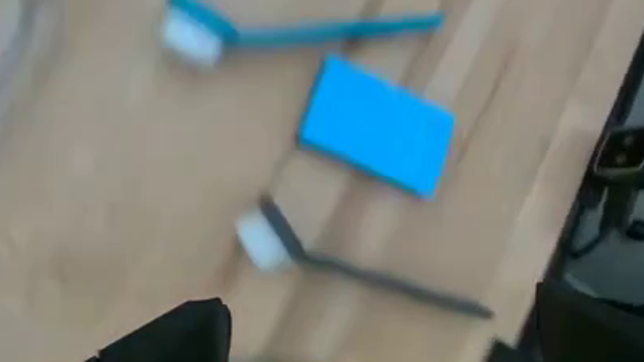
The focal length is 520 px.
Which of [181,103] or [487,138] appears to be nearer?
[181,103]

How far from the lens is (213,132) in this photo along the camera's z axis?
13.15 inches

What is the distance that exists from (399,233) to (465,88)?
0.125m

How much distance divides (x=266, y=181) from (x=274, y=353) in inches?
4.43

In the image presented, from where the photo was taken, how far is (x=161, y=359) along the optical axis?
0.073 meters

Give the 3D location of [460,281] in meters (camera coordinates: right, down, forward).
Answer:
(0.105, 0.076, 0.387)

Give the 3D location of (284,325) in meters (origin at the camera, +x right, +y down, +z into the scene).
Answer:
(-0.025, 0.096, 0.338)

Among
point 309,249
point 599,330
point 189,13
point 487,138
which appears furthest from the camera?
point 487,138

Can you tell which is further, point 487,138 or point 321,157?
point 487,138

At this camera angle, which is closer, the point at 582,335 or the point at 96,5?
the point at 582,335

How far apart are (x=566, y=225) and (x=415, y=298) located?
0.154 metres

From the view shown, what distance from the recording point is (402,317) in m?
0.368

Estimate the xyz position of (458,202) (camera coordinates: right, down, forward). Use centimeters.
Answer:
(10.4, 1.7, 39.3)

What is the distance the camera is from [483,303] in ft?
1.289

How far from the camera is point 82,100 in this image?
0.309 meters

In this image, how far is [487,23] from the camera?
415 mm

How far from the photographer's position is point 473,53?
408 millimetres

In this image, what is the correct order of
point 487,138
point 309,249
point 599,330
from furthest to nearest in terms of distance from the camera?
point 487,138
point 309,249
point 599,330

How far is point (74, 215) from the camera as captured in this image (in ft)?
0.990

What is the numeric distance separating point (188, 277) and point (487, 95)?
0.866 ft

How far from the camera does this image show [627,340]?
2.95 inches

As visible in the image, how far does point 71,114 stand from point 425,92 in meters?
0.240

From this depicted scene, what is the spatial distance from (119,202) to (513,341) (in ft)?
1.011
